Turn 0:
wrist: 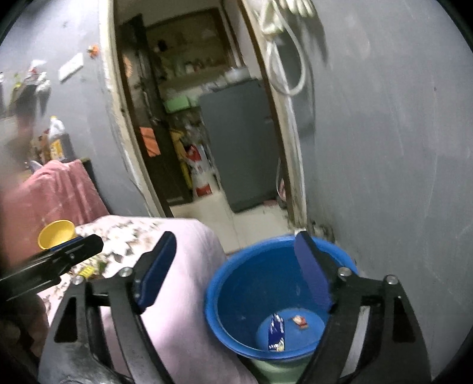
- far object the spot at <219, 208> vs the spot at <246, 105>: the spot at <219, 208>
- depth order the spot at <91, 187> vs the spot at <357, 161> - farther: the spot at <91, 187>
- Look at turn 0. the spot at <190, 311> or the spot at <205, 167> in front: the spot at <190, 311>
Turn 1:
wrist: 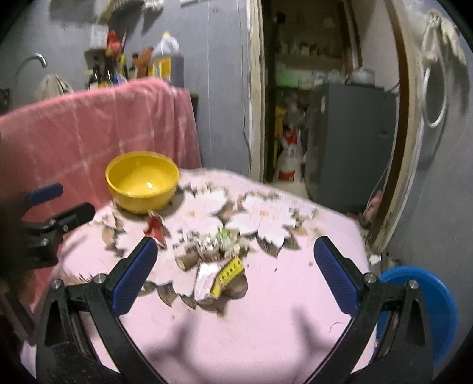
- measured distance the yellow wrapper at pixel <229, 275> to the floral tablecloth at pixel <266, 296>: 56 mm
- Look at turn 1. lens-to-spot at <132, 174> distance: 340 mm
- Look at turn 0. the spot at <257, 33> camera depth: 598 mm
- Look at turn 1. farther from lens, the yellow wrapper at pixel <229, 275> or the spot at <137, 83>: the spot at <137, 83>
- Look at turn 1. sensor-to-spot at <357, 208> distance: 1052 mm
